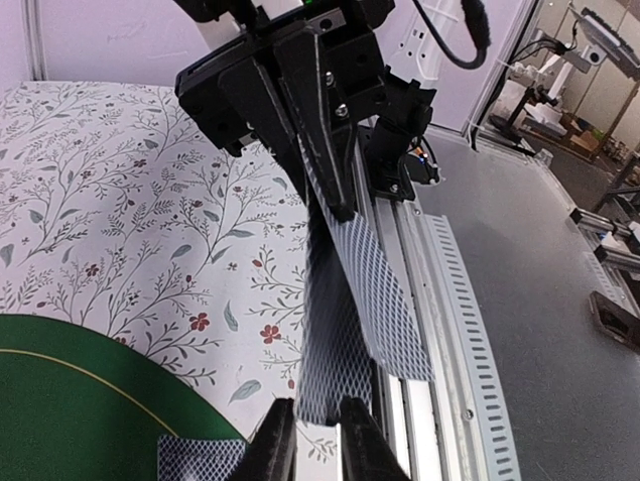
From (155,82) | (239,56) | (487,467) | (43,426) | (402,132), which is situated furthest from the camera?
(155,82)

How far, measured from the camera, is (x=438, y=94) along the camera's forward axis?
65.7 cm

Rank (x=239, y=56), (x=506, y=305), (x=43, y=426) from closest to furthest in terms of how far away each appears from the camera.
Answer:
(x=239, y=56), (x=43, y=426), (x=506, y=305)

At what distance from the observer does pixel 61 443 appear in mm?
172

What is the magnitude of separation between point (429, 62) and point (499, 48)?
34.2 cm

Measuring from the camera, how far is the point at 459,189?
542mm

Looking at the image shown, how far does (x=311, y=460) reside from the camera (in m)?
0.062

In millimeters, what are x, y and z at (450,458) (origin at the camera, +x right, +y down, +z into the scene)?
(111, 185, 238)

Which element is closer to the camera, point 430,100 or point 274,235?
point 274,235

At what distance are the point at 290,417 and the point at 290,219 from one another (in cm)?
32.5

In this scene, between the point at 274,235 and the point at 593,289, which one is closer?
the point at 274,235

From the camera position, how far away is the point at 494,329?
0.347m

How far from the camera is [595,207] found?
8.221 feet

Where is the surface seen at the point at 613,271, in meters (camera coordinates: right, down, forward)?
(0.585, 0.064, 0.512)

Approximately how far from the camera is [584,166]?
338.5 cm

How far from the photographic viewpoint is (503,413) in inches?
10.79

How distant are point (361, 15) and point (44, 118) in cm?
58.2

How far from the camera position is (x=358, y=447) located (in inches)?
2.56

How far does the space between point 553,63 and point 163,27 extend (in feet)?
3.898

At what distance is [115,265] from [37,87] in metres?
0.564

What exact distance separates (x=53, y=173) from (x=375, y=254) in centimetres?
44.6

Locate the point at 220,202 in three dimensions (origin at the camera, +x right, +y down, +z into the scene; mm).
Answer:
(-117, -45, 390)

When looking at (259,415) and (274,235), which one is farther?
(274,235)
